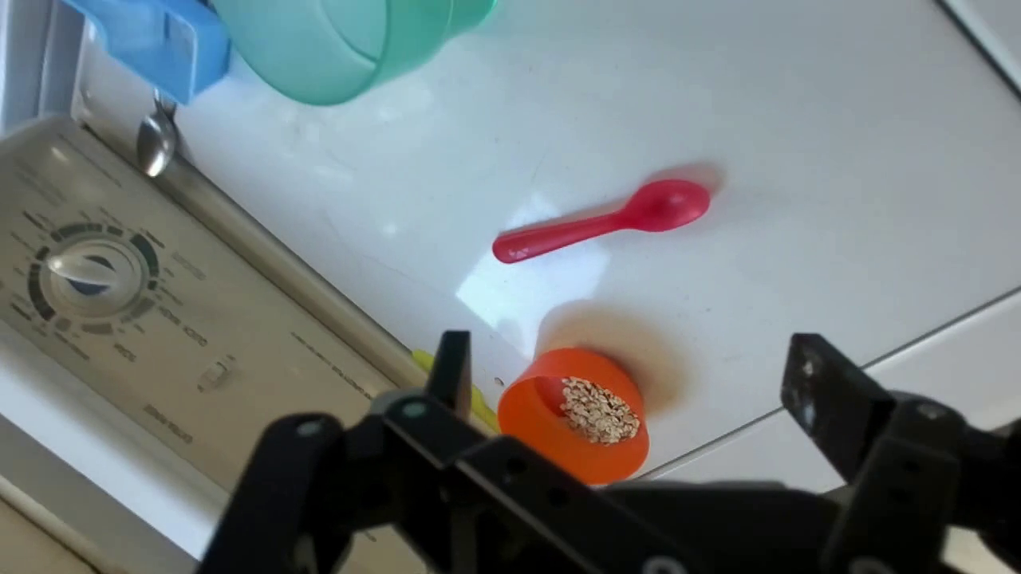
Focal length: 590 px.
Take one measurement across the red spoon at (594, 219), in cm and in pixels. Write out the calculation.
True span ~ 15.4 cm
Edge pixels: (495, 240), (709, 195)
Span in the image = sqrt((709 - 495)**2 + (240 - 195)**2) = 219 px
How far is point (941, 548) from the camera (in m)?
0.073
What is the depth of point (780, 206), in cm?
35.0
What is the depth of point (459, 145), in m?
0.407
